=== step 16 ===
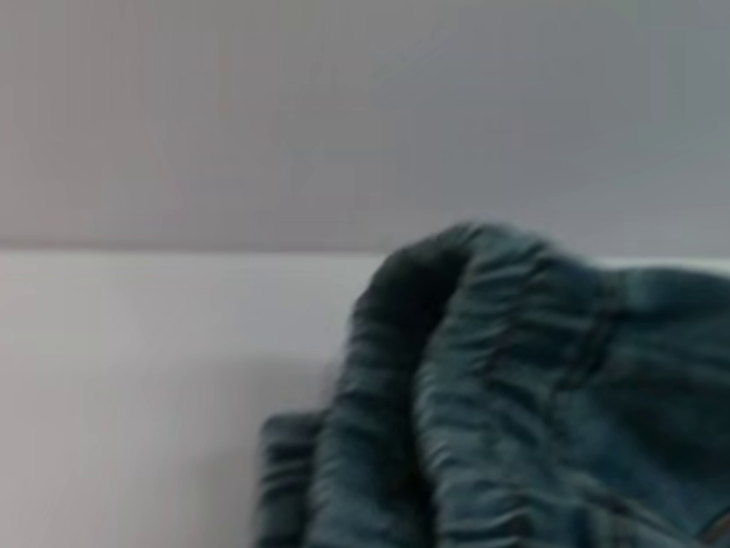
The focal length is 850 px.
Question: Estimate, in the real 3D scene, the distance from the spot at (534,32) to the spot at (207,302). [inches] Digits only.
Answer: 5.8

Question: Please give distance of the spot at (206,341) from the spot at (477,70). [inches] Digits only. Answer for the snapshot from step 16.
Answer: 5.2

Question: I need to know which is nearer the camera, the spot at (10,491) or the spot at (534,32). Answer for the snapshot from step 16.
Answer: spot at (10,491)

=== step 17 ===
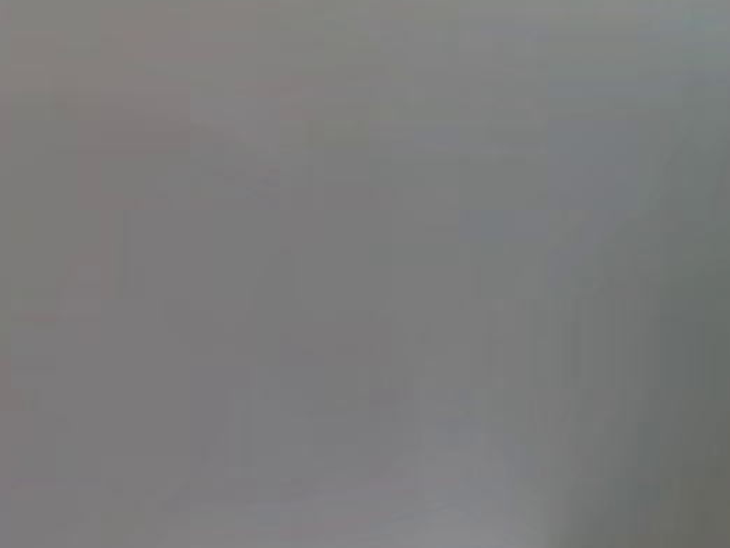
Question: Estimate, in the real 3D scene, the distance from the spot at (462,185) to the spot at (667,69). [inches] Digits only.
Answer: 9.1

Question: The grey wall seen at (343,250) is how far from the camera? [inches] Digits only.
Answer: 18.6

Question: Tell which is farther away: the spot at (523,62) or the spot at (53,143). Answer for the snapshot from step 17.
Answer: spot at (523,62)

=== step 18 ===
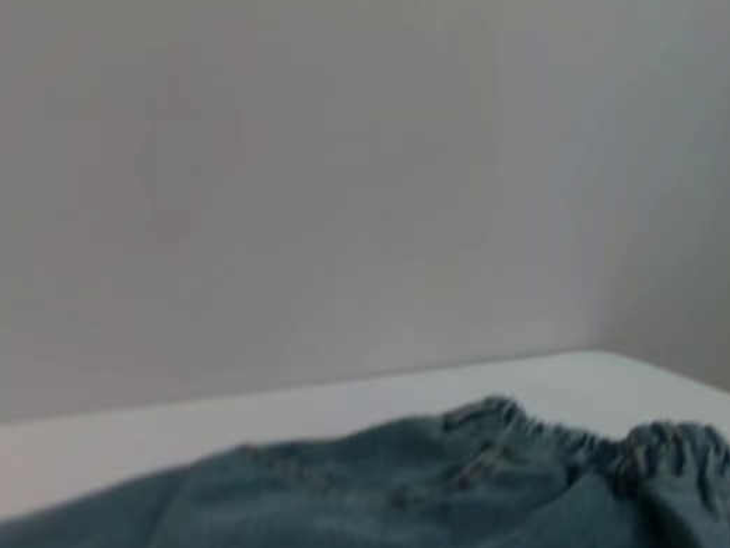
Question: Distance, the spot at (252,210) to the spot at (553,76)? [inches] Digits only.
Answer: 9.8

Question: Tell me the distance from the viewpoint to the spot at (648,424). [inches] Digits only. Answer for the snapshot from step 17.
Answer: 27.6

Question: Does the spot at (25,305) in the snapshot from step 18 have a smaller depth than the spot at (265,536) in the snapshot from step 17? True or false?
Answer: true

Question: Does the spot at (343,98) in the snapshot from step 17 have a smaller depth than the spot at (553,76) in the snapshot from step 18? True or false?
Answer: true

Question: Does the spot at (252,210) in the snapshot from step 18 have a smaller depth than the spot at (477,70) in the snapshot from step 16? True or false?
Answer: false

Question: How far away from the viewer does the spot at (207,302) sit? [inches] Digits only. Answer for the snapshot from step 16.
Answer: 12.0

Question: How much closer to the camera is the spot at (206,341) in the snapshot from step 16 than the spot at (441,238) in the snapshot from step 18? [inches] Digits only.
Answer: 10.9

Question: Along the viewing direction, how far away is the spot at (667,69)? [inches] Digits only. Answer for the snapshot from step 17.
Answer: 25.6

